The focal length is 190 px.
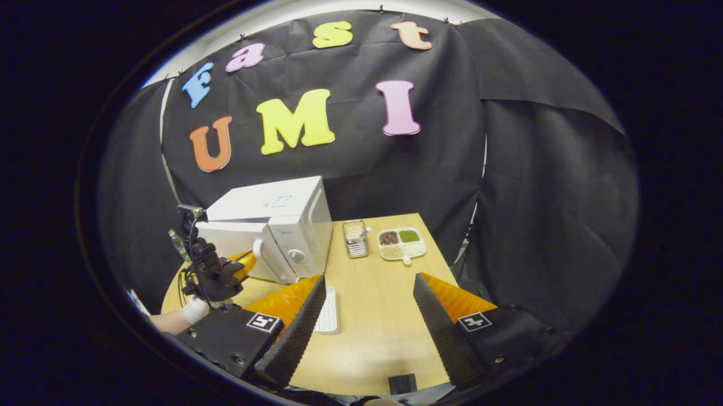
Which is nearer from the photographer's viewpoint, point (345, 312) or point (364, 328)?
point (364, 328)

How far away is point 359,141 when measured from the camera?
0.775 m

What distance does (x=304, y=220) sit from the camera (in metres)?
0.429

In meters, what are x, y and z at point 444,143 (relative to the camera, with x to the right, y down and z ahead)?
(0.383, -0.352, 0.770)

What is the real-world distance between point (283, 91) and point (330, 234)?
0.793 m

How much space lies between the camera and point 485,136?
0.695 m

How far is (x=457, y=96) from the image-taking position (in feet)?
2.053

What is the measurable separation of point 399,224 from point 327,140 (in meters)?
0.539

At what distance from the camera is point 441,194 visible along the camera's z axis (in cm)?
91.0

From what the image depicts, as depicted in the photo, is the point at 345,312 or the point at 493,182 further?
the point at 493,182

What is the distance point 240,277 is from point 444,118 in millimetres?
1003

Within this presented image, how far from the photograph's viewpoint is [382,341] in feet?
1.001

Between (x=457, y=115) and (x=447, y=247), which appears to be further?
(x=447, y=247)

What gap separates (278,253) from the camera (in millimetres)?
421

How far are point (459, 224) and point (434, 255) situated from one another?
23.02 inches

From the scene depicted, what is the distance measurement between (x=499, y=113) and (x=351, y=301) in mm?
1001

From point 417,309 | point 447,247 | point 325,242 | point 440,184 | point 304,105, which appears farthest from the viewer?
point 447,247

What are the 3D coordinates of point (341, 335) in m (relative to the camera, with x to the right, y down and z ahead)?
(-0.058, 0.351, 0.328)

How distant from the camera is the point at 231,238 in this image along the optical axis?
0.400 m

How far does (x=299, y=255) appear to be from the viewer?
1.434 ft

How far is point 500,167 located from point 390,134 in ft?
1.815

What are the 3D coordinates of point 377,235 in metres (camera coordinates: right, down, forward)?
(0.047, 0.123, 0.690)

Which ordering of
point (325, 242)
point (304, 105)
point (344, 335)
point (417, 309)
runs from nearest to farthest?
1. point (344, 335)
2. point (417, 309)
3. point (325, 242)
4. point (304, 105)
